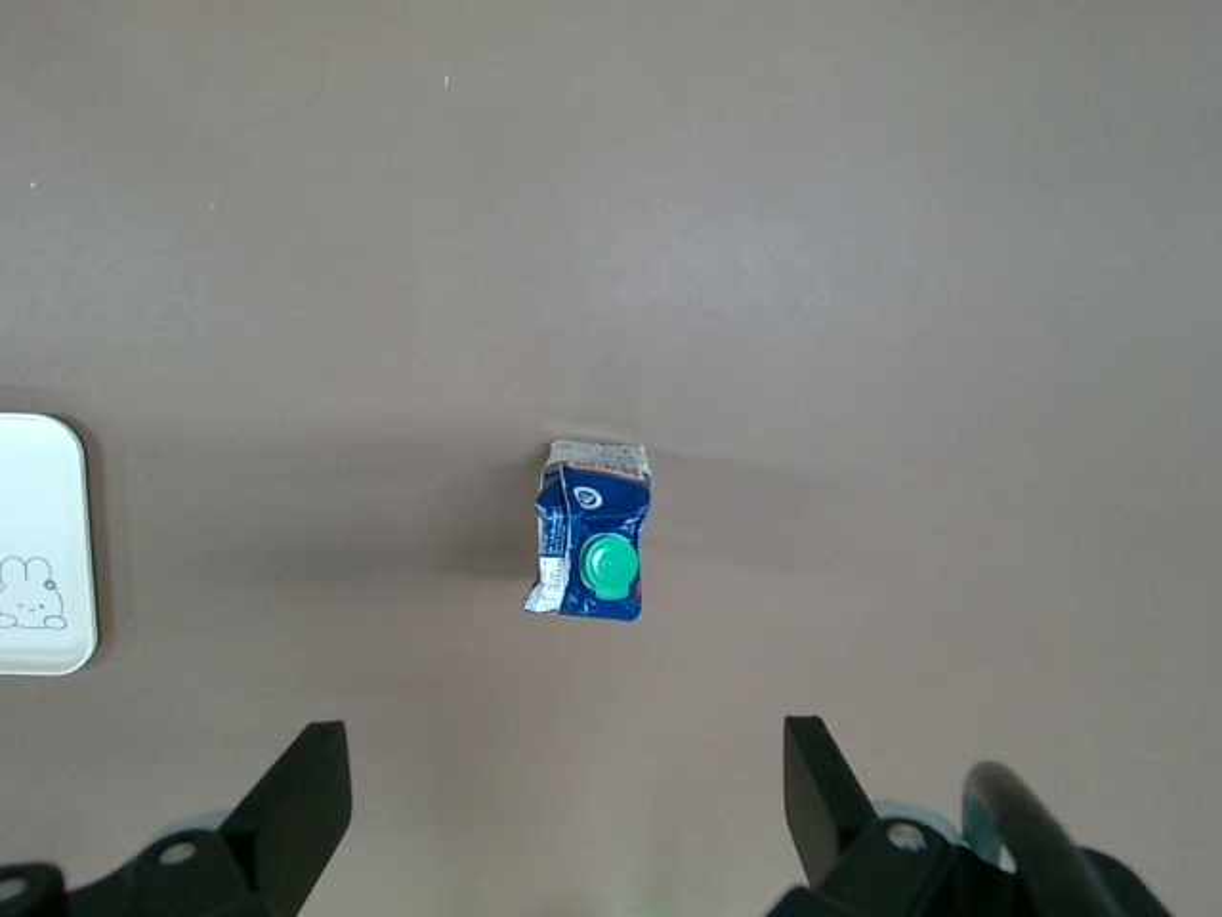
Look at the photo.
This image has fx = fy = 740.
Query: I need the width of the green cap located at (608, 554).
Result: 3.2 centimetres
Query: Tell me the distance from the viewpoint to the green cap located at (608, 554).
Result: 41.7 centimetres
